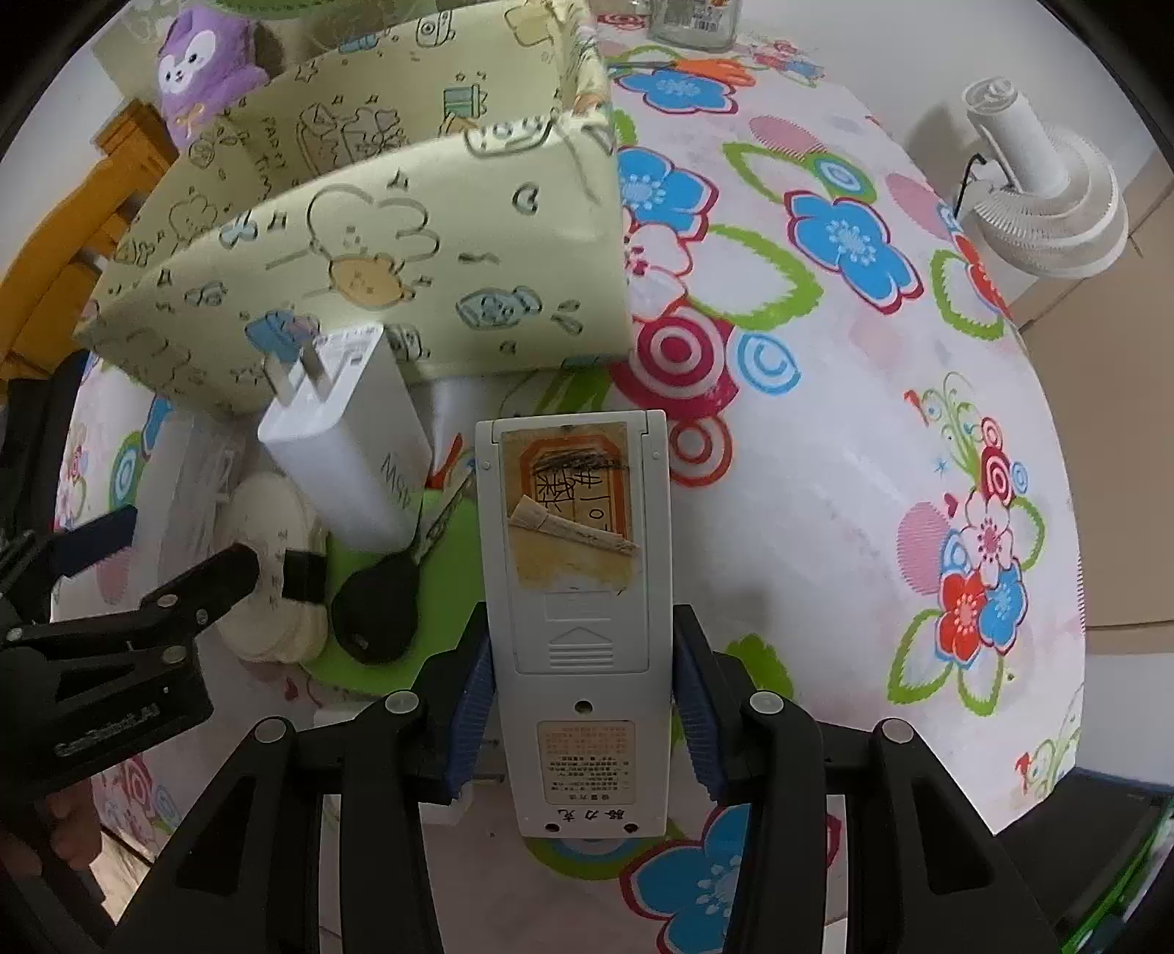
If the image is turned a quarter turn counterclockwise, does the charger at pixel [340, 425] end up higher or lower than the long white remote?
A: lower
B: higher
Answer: A
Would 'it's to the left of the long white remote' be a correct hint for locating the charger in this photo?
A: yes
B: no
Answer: A
